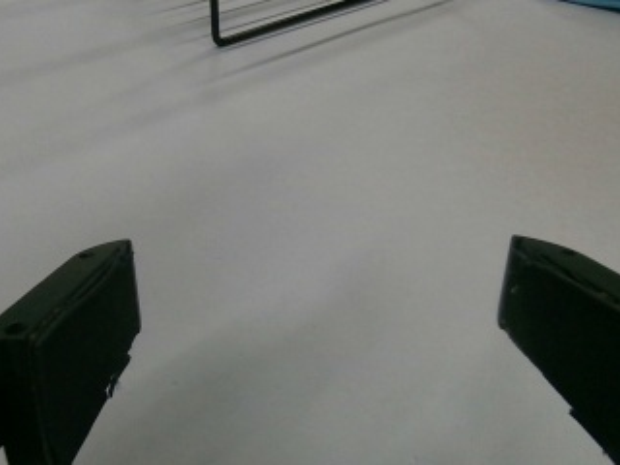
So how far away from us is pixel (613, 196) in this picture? It's about 0.203m away.
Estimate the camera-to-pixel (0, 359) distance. Estimated at 0.057m.
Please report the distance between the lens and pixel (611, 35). It's 0.304m away.
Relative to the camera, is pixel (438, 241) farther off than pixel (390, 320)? Yes.
